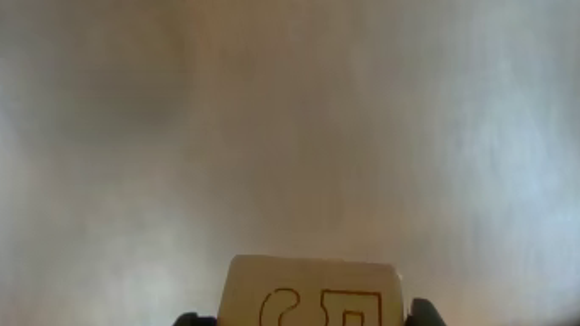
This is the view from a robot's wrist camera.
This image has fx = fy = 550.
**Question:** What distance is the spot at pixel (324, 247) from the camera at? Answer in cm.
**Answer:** 17.3 cm.

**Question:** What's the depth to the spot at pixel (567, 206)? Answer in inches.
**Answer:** 7.1 in.

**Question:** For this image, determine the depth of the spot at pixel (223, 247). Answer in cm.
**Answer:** 16.3 cm.

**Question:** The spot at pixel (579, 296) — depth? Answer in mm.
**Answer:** 243 mm.

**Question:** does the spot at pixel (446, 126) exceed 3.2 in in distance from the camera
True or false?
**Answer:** True.

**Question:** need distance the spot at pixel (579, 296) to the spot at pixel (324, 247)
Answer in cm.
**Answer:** 14.0 cm.

